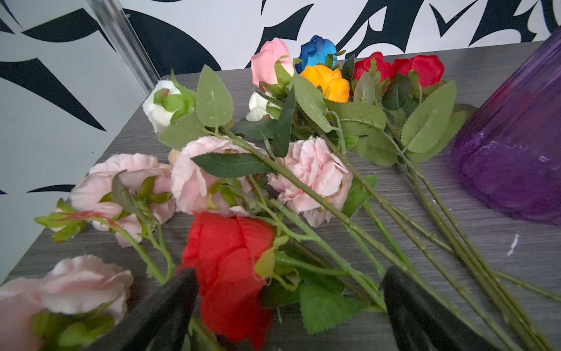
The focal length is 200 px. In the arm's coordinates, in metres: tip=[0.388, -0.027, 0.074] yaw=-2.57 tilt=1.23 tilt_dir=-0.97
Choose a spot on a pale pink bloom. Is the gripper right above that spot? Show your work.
Pale pink bloom: at (314, 165)
Going straight down, the gripper lands at: (290, 295)
Gap right in the image ≈ 0.021 m
Gap up in the image ≈ 0.073 m
Image right, in the arm's axes = (cos(yaw), sin(yaw)) = (cos(-2.57), sin(-2.57)) = (-0.841, -0.541)
Image up, in the arm's axes = (-sin(yaw), cos(yaw)) = (0.541, -0.841)
Move = gap right * image right + gap up * image up = 0.021 * (-0.841, -0.541) + 0.073 * (0.541, -0.841) = (0.022, -0.073) m
Goal = tip + move = (0.388, -0.027) + (0.022, -0.073) = (0.410, -0.100) m
Length of the move = sqrt(0.022^2 + (-0.073)^2) = 0.076 m
Lined up (within 0.02 m)? 0.076 >= 0.02, so no
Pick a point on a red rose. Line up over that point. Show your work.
Red rose: at (427, 65)
Going straight down, the gripper lands at: (290, 295)
Gap right in the image ≈ 0.171 m
Gap up in the image ≈ 0.218 m
Image right, in the arm's axes = (cos(yaw), sin(yaw)) = (cos(-2.57), sin(-2.57)) = (-0.841, -0.541)
Image up, in the arm's axes = (-sin(yaw), cos(yaw)) = (0.541, -0.841)
Move = gap right * image right + gap up * image up = 0.171 * (-0.841, -0.541) + 0.218 * (0.541, -0.841) = (-0.026, -0.276) m
Goal = tip + move = (0.388, -0.027) + (-0.026, -0.276) = (0.362, -0.303) m
Length of the move = sqrt((-0.026)^2 + (-0.276)^2) = 0.277 m
Lined up before moving (within 0.02 m)? 0.277 >= 0.02, so no
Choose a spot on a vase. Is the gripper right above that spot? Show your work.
Vase: at (507, 145)
Going straight down, the gripper lands at: (290, 295)
Gap right in the image ≈ 0.166 m
Gap up in the image ≈ 0.083 m
Image right, in the arm's axes = (cos(yaw), sin(yaw)) = (cos(-2.57), sin(-2.57)) = (-0.841, -0.541)
Image up, in the arm's axes = (-sin(yaw), cos(yaw)) = (0.541, -0.841)
Move = gap right * image right + gap up * image up = 0.166 * (-0.841, -0.541) + 0.083 * (0.541, -0.841) = (-0.095, -0.160) m
Goal = tip + move = (0.388, -0.027) + (-0.095, -0.160) = (0.293, -0.187) m
Length of the move = sqrt((-0.095)^2 + (-0.160)^2) = 0.186 m
Lined up (within 0.02 m)? 0.186 >= 0.02, so no
